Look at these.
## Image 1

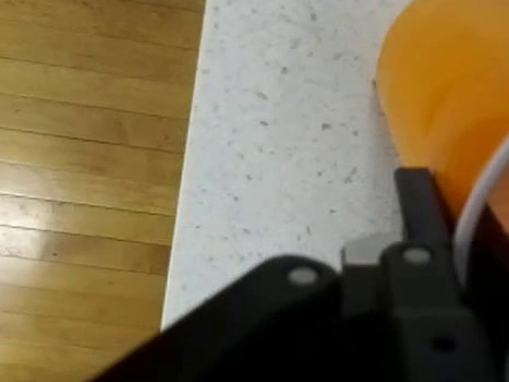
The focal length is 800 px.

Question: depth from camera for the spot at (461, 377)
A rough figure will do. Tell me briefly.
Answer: Approximately 94 mm.

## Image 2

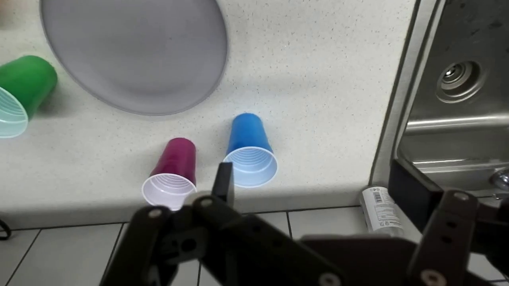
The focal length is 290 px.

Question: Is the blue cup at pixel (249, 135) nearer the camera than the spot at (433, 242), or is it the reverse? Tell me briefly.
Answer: I'd say the spot at (433, 242).

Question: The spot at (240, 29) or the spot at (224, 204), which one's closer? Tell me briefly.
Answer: The nearer one is the spot at (224, 204).

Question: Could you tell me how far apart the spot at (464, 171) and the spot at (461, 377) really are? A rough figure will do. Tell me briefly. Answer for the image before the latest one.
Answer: 62 mm or so.

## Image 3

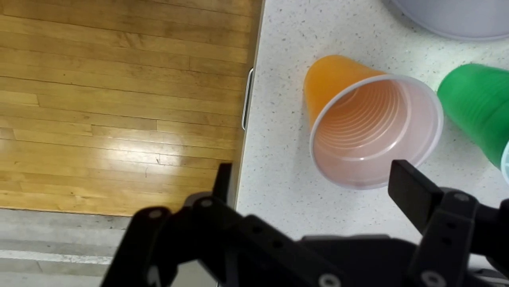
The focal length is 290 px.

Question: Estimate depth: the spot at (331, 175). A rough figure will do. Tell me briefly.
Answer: It's roughly 212 mm from the lens.

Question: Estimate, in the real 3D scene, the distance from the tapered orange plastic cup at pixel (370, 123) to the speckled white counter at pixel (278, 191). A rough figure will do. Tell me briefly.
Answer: Roughly 147 mm.

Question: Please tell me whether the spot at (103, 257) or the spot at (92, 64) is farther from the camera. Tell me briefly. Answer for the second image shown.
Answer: Probably the spot at (103, 257).

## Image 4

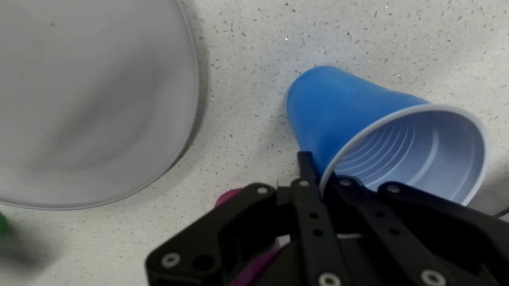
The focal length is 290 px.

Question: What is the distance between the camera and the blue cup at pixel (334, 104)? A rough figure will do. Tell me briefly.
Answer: The camera is 163 mm from the blue cup at pixel (334, 104).

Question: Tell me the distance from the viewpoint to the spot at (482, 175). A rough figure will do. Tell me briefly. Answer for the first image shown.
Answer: Approximately 138 mm.

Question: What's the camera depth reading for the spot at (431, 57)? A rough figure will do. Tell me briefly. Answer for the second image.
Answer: Its depth is about 479 mm.

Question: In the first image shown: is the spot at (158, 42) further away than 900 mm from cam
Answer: yes

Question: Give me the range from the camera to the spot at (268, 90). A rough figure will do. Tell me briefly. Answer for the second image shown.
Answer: The depth is 505 mm.

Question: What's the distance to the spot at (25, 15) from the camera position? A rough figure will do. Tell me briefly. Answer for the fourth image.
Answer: Looks like 194 mm.

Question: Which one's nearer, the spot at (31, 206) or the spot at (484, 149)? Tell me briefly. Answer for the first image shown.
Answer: The spot at (484, 149) is closest.

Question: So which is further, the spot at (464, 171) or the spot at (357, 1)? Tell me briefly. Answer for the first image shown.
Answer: It would be the spot at (357, 1).

